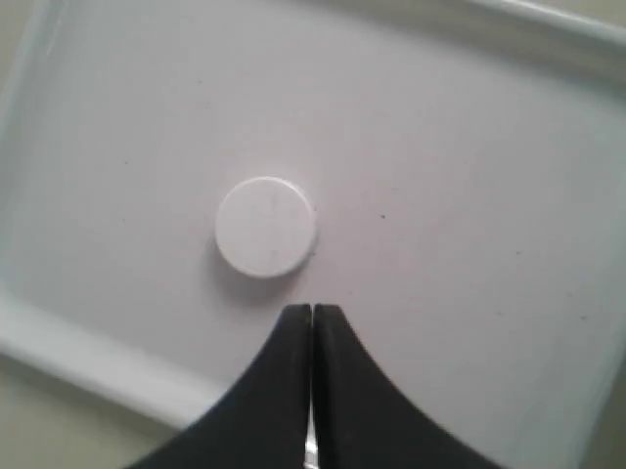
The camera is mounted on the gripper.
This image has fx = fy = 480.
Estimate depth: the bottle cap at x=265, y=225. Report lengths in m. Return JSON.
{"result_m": 0.197}
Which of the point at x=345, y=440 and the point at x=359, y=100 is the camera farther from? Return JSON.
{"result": "point at x=359, y=100"}
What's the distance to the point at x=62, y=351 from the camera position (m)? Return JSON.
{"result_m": 0.203}
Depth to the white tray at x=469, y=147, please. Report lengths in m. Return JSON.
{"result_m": 0.193}
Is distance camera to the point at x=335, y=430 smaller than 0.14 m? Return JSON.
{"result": true}
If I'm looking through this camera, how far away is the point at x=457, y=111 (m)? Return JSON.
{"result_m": 0.194}
